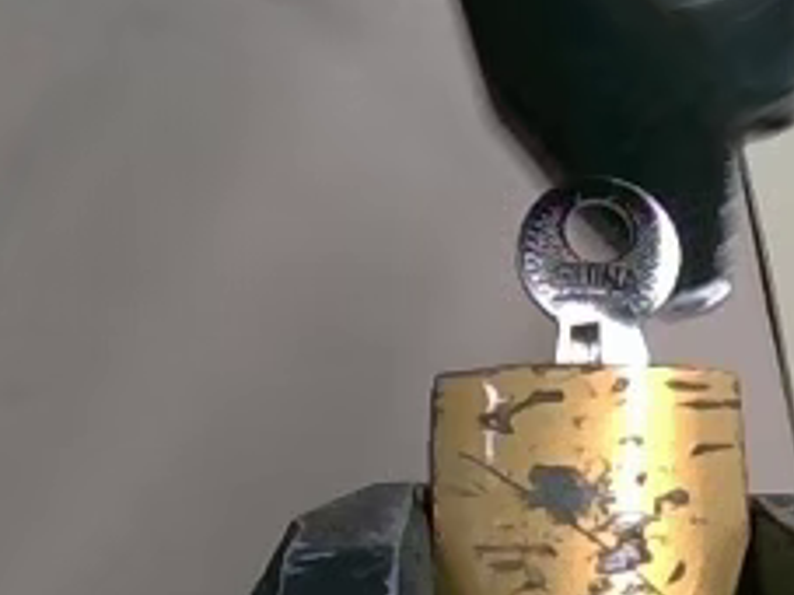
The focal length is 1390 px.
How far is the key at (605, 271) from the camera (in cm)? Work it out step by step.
Physical size ≈ 1.3 cm
Edge pixels: (519, 271), (676, 271)
Size in pixels = 676 − 519 = 157 px
Distance = focal length × physical size / size in pixels = 1390 × 1.3 / 157 = 11.5 cm
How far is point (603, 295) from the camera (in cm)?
11.3
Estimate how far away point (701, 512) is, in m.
0.10
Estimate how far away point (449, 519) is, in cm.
10.2
